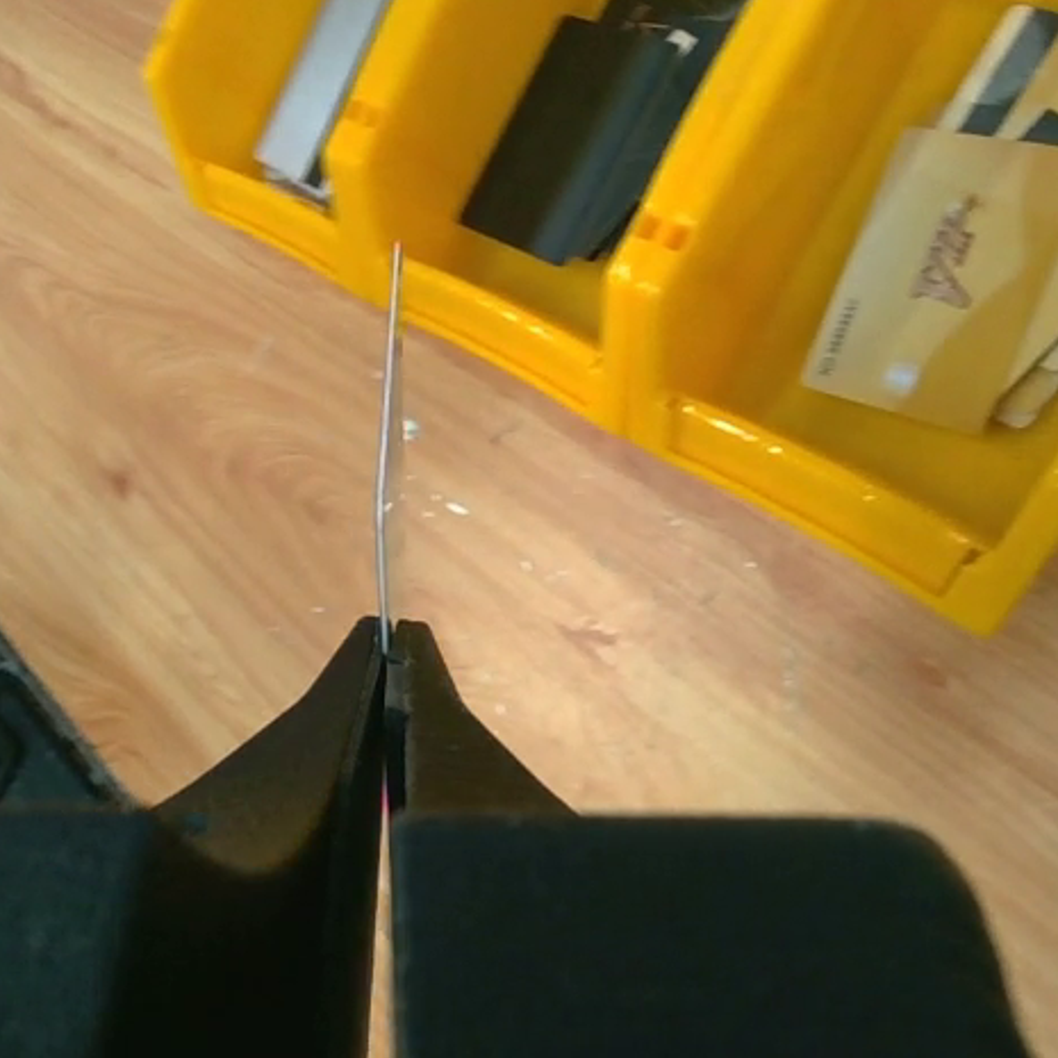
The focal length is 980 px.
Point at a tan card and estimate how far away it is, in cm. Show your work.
Position in the image: (970, 230)
Edge pixels: (895, 410), (1002, 139)
Size in the image = sqrt((1002 - 895)^2 + (410 - 139)^2) = 291 px
True size ≈ 8.4 cm
Distance from the camera = focal length * true size / size in the image = 980 * 8.4 / 291 = 28.3 cm
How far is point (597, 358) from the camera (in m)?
0.310
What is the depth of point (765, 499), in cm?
28.9
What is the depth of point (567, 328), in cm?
32.8
